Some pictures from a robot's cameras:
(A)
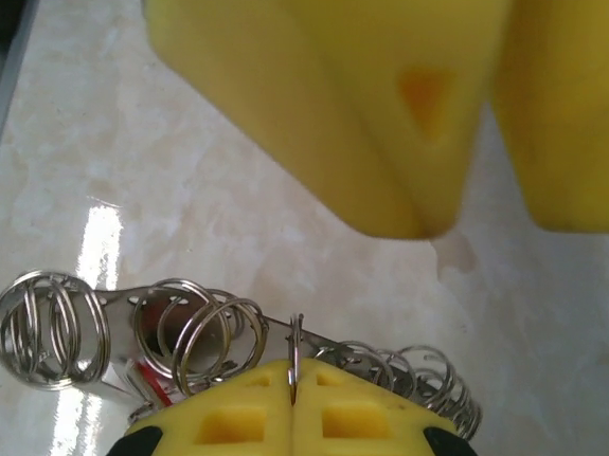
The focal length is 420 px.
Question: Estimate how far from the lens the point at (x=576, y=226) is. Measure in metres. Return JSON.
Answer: {"value_m": 0.056}

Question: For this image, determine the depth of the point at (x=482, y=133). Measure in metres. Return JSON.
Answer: {"value_m": 0.291}

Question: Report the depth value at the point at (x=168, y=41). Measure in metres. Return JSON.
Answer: {"value_m": 0.044}

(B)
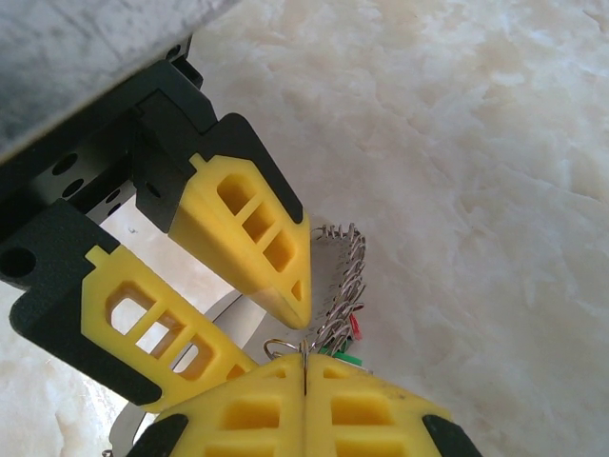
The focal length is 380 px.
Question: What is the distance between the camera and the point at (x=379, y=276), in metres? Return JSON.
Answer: {"value_m": 0.244}

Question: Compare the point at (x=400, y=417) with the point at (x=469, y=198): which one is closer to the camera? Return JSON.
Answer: {"value": "point at (x=400, y=417)"}

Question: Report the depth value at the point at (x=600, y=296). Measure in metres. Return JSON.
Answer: {"value_m": 0.231}

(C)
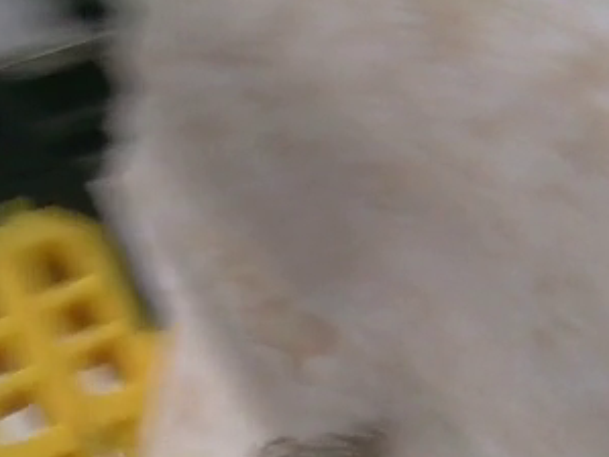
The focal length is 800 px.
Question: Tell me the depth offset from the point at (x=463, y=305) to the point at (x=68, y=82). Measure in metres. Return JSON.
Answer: {"value_m": -0.144}

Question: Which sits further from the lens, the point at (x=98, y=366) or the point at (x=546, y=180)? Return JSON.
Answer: {"value": "point at (x=546, y=180)"}

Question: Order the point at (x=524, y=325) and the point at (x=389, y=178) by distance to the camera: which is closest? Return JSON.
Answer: {"value": "point at (x=524, y=325)"}

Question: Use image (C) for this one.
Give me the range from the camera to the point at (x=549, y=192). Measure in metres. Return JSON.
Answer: {"value_m": 0.367}

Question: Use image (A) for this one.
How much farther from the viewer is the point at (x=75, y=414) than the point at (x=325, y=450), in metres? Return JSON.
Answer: {"value_m": 0.141}

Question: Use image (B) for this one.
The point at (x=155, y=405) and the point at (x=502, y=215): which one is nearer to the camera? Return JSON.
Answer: {"value": "point at (x=155, y=405)"}

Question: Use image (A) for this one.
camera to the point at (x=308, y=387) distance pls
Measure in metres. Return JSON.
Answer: {"value_m": 0.077}

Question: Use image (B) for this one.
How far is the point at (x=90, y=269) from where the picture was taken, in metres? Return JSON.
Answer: {"value_m": 0.084}

